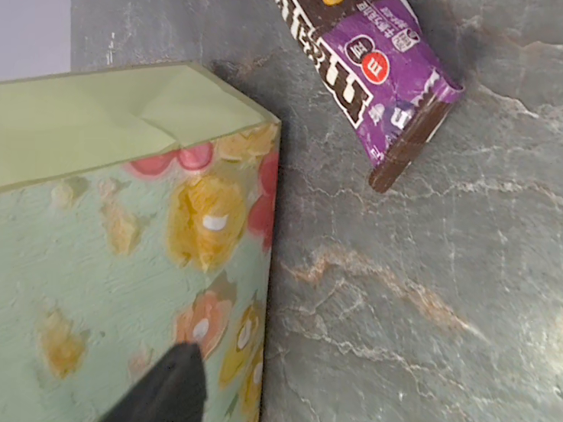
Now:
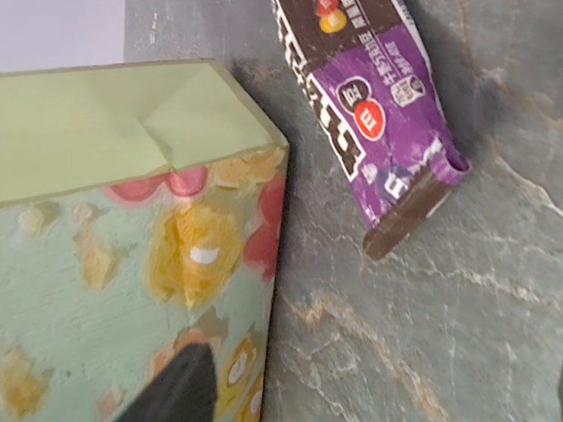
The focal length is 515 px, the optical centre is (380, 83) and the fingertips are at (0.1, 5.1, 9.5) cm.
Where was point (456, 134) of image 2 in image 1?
[446, 70]
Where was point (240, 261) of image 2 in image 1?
[245, 229]
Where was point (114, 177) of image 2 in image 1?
[131, 155]
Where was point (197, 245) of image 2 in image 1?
[208, 213]
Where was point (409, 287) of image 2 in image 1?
[409, 214]
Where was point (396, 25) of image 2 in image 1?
out of view
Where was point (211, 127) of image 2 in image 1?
[205, 113]
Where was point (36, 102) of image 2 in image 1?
[34, 103]
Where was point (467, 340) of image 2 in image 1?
[464, 240]
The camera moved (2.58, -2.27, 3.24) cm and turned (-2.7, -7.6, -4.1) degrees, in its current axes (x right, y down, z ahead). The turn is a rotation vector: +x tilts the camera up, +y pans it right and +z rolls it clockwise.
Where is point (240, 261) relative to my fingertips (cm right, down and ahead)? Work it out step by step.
In image 1: (245, 229)
Lens distortion: small
Without the rotation = (245, 229) rotated by (2.7, 7.6, 4.1) degrees = (308, 192)
Disparity in y = 192 − 261 = -69 px
Pixels from centre = 192 − 83 = 109 px
Depth = (focal length × move down − pixels from centre × move ahead) / disparity = (515 × (-2.27) − 109 × 3.24) / (-69) = (-1169.05 − 353.16) / (-69) = -1522.21 / (-69) = 22.1 cm
Right of the camera ≈ -6.0 cm
Down from the camera ≈ 7.1 cm
From the fingertips = (right, down, depth) − fingertips = (-6.0, 7.1, 22.1) − (0.1, 5.1, 9.5) = (-6.1, 2.0, 12.6) cm
Would closing now pinch that exact spot? no
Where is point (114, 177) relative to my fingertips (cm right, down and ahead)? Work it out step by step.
In image 1: (131, 155)
Lens distortion: small
Without the rotation = (131, 155) rotated by (2.7, 7.6, 4.1) degrees = (208, 113)
Disparity in x = 208 − 114 = 94 px
Pixels from centre = 208 − 380 = -172 px
Depth = (focal length × move right − pixels from centre × move ahead) / disparity = (515 × 2.58 − (-172) × 3.24) / 94 = (1328.7 − (-557.28)) / 94 = 1885.98 / 94 = 20.1 cm
Right of the camera ≈ -10.5 cm
Down from the camera ≈ 3.5 cm
From the fingertips = (right, down, depth) − fingertips = (-10.5, 3.5, 20.1) − (0.1, 5.1, 9.5) = (-10.6, -1.6, 10.6) cm
Would closing now pinch that exact spot? no
